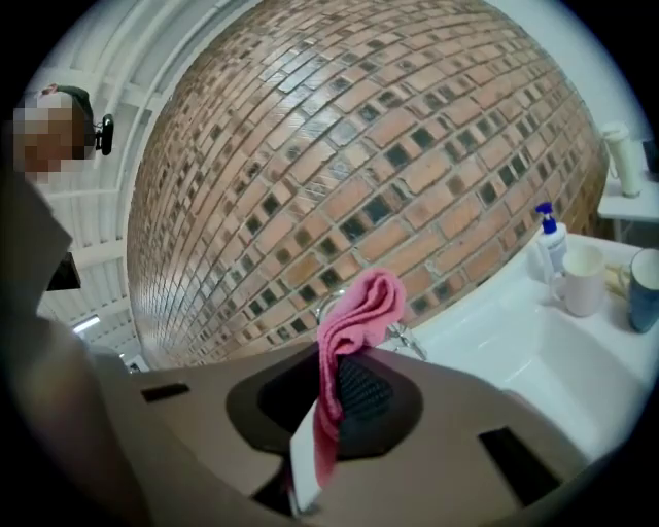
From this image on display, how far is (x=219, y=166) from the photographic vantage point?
1.281 feet

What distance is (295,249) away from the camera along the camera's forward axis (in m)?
0.389

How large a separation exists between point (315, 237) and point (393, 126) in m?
0.317

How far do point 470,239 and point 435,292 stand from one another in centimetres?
15.1

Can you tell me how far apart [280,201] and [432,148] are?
1.242 ft

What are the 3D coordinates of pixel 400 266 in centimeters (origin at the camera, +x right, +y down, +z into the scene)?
(16.4, 1.2, 33.6)

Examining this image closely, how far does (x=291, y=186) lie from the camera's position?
0.353 m

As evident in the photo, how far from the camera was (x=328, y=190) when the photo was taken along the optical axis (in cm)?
33.5

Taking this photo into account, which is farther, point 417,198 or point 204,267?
point 204,267

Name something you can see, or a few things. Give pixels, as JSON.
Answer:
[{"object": "pump bottle", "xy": [551, 242]}, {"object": "white cup", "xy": [582, 279]}]

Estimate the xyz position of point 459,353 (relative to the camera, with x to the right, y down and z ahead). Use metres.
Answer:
(0.283, 0.201, 0.244)

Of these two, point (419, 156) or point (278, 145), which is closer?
point (419, 156)

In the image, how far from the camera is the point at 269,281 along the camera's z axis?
433 millimetres

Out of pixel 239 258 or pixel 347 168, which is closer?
pixel 347 168

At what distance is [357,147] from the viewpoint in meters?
0.296

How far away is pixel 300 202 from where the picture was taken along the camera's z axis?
357 mm

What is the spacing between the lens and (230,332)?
1.818 feet

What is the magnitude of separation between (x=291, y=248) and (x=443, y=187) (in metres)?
0.384
